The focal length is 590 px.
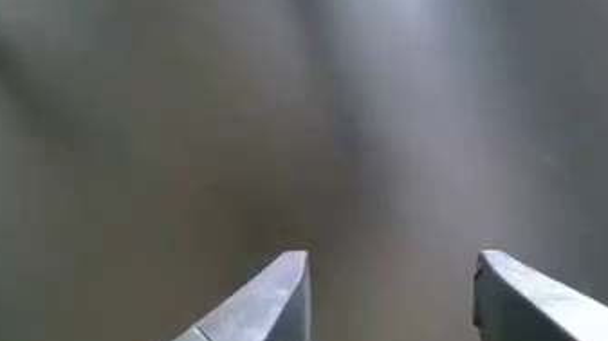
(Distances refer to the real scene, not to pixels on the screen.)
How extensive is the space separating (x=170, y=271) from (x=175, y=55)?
15.8 cm

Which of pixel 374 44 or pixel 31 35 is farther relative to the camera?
pixel 31 35

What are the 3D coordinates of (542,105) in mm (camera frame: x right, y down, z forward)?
(118, -32, 281)

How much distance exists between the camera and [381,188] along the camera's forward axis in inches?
11.08

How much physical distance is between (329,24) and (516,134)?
141 millimetres

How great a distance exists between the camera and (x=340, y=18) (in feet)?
1.181

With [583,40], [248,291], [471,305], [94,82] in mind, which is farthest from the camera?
[94,82]

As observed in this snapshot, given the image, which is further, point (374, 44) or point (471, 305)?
point (374, 44)

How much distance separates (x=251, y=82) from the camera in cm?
35.1

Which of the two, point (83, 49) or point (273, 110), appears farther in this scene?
point (83, 49)

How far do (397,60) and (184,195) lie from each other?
13.8cm

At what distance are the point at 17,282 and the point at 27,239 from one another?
0.085ft

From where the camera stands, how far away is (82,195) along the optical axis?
1.112 feet

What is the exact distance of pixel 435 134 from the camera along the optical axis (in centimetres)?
29.0

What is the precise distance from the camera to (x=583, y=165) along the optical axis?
0.256 meters

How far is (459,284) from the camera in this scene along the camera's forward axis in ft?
0.798

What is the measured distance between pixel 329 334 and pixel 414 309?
1.48 inches

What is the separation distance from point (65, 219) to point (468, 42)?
24.4 centimetres

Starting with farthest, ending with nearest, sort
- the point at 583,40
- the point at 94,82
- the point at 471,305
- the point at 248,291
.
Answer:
the point at 94,82 > the point at 583,40 > the point at 471,305 > the point at 248,291

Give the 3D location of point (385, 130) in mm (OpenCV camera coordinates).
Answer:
(42, -21, 300)

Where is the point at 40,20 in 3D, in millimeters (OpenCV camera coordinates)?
(-200, -114, 459)

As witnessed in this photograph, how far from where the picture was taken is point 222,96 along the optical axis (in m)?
0.352

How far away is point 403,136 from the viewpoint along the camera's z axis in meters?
0.295
